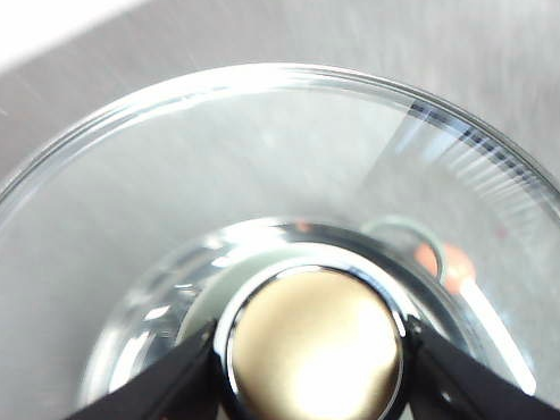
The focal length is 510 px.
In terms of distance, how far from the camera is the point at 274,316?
11.0 cm

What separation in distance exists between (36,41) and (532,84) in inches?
23.23

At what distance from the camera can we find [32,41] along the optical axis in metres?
0.620

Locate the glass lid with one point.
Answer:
(281, 184)

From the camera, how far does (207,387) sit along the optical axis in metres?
0.108

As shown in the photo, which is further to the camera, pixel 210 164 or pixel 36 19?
pixel 36 19

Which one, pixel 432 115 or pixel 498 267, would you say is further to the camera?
pixel 498 267

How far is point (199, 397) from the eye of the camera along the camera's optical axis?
0.103 m

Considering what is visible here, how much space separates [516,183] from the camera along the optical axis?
19.8 cm

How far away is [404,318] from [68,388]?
38.4 centimetres

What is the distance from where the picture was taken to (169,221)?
1.632 ft

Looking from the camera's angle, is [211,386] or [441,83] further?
[441,83]

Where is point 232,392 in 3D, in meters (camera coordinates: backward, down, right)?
(-0.105, 0.037, -0.010)

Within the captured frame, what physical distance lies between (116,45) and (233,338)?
60.2cm

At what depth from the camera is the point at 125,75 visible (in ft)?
2.013

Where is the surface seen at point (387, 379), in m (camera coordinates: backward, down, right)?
(-0.105, 0.035, 0.022)

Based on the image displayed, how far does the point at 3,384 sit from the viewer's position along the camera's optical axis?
1.392 feet

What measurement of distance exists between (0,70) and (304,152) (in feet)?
1.175
